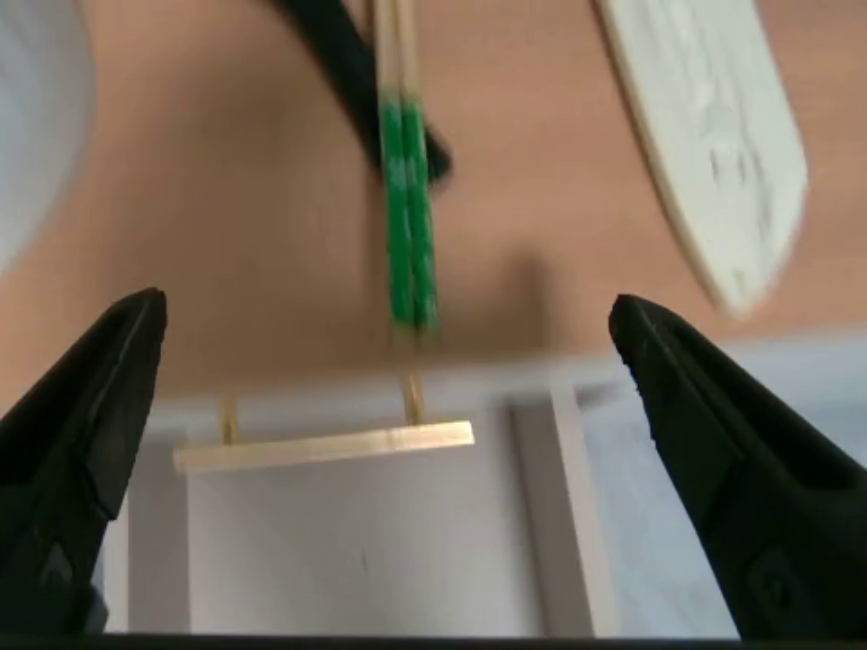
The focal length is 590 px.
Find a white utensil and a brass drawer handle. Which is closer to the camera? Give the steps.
White utensil: pixel (714, 147), depth ≈ 19.9 cm
Brass drawer handle: pixel (324, 445), depth ≈ 31.2 cm
Depths: 19.9 < 31.2
Closer to the camera: white utensil
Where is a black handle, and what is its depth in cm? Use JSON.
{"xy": [351, 73], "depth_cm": 21.9}
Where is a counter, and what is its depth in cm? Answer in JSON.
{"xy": [226, 271], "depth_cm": 20.5}
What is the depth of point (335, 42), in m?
0.22
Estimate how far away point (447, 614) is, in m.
0.53
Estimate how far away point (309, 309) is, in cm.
20.0
